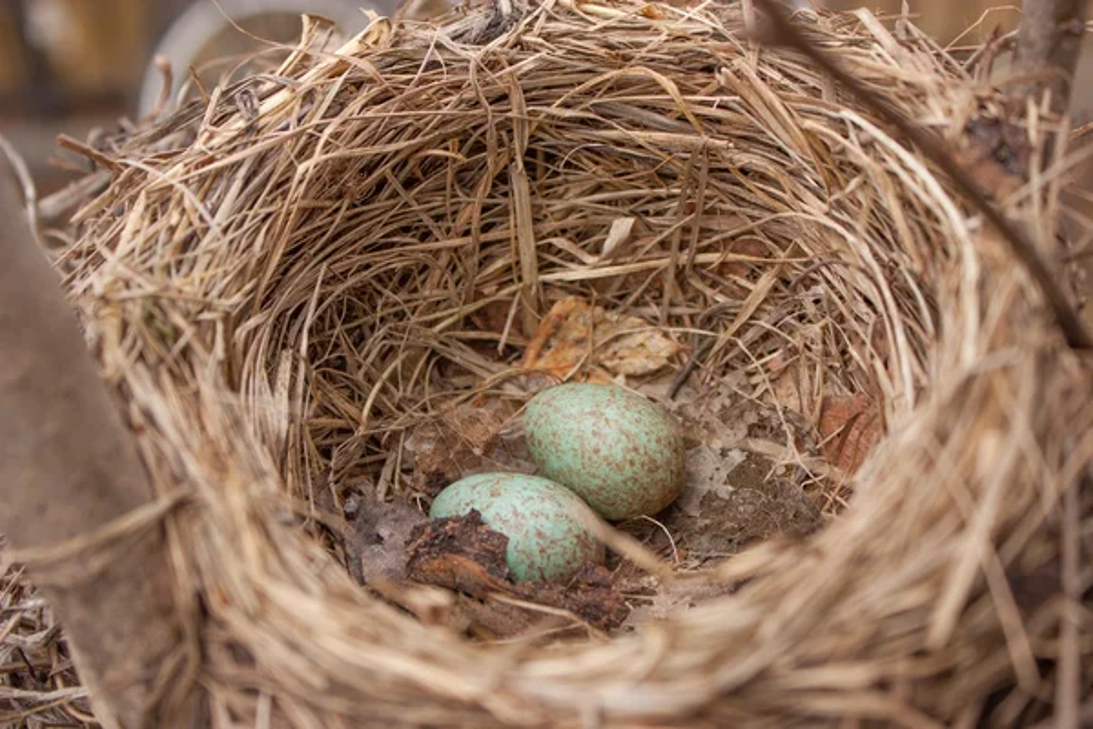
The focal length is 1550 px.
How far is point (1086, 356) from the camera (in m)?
0.210
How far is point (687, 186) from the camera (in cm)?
29.0
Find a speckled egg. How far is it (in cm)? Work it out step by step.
Pixel: (527, 522)
Opposite edges: (452, 483), (602, 560)
Span in pixels = sqrt((602 - 452)^2 + (560 - 483)^2) = 169 px
Actual span: about 2.8 cm
Depth = focal length * actual span / span in pixels = 1550 * 2.8 / 169 = 25.7 cm
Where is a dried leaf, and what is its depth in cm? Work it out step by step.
Pixel: (596, 343)
Opposite edges: (532, 339), (682, 349)
Span in pixels = sqrt((682 - 532)^2 + (349 - 339)^2) = 150 px
Actual span: about 2.9 cm
Depth = focal length * actual span / span in pixels = 1550 * 2.9 / 150 = 30.0 cm
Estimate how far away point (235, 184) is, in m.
0.250
